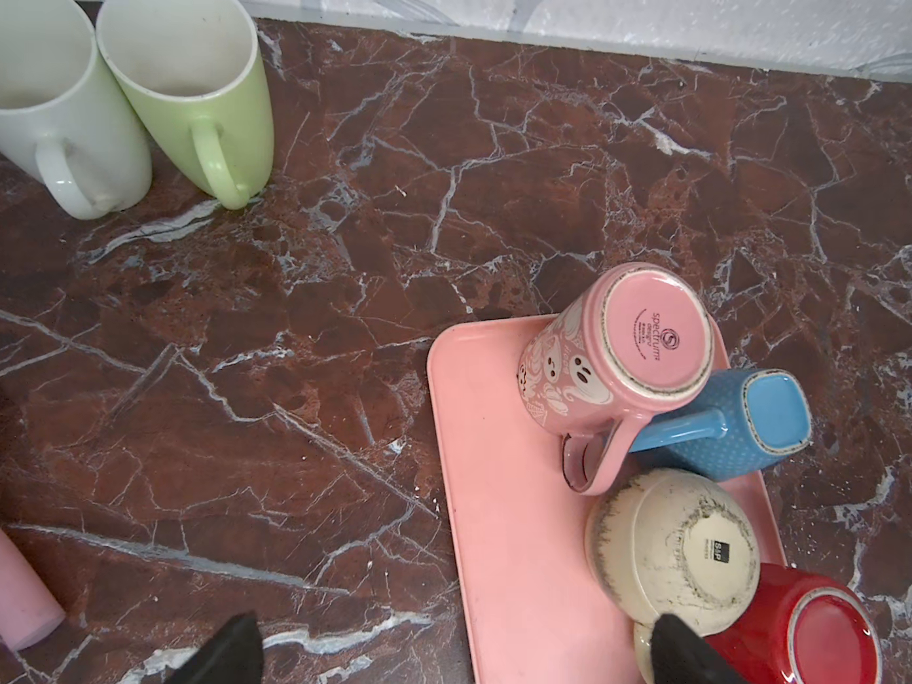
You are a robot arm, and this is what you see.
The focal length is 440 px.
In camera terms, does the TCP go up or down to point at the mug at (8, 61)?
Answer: up
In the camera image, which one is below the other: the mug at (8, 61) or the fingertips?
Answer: the fingertips
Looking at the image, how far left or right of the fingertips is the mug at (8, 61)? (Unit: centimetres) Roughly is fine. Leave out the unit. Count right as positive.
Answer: -27
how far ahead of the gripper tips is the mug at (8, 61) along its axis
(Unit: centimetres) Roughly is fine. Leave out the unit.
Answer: 26
